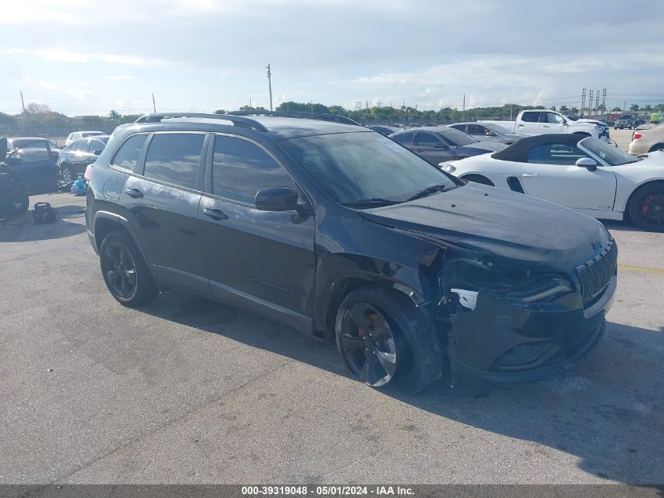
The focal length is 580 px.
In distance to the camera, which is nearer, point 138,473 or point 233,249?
point 138,473

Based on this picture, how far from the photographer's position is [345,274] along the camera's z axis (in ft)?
12.6

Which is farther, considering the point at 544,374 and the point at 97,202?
the point at 97,202

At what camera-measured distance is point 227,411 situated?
3.83m

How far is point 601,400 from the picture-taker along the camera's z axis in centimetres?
372

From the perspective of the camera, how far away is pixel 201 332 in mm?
5183

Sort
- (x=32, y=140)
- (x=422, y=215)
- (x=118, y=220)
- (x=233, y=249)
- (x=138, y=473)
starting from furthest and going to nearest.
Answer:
(x=32, y=140)
(x=118, y=220)
(x=233, y=249)
(x=422, y=215)
(x=138, y=473)

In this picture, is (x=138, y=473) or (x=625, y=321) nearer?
(x=138, y=473)

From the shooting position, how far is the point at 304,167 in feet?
14.0

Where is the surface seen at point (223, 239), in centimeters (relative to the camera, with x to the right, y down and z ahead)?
(-86, -8, 462)

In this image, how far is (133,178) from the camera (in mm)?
5491

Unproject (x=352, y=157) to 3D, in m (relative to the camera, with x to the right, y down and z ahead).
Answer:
(0.16, -0.73, 4.64)

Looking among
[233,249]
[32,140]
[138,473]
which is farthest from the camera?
[32,140]

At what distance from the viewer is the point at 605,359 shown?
4244 millimetres

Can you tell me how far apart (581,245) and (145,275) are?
12.7ft

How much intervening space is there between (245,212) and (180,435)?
1.71m

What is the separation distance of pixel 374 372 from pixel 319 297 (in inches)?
25.0

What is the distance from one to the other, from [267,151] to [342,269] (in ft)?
3.93

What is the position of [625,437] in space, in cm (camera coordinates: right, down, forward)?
(167, 107, 331)

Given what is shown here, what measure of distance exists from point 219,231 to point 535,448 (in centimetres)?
277

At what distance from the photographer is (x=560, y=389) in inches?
153

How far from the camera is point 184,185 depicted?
4972mm

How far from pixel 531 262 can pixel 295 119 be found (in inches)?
114
